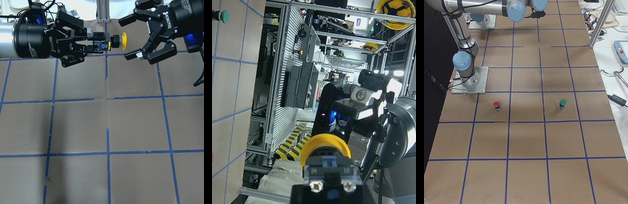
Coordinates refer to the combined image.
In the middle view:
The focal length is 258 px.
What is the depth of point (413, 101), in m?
0.39
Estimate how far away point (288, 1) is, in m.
1.87
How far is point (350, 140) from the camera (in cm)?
25.3
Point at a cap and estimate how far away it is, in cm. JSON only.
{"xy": [325, 147], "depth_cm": 18.2}
